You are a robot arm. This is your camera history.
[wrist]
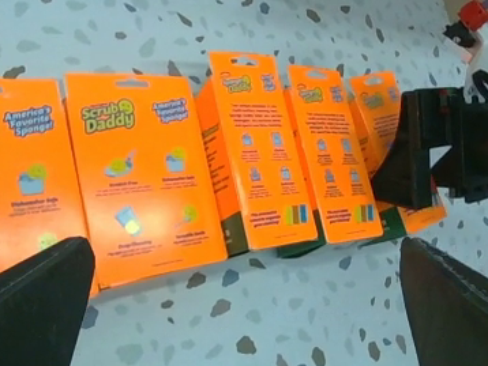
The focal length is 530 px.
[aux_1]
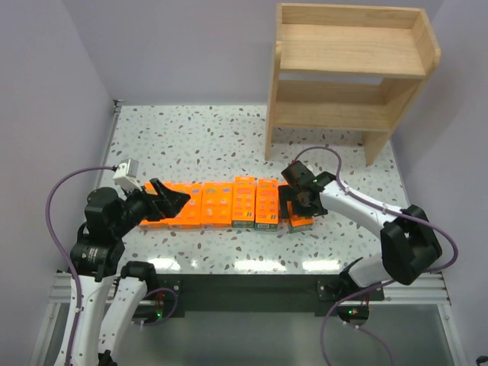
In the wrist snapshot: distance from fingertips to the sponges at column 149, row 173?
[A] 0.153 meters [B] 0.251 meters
[B]
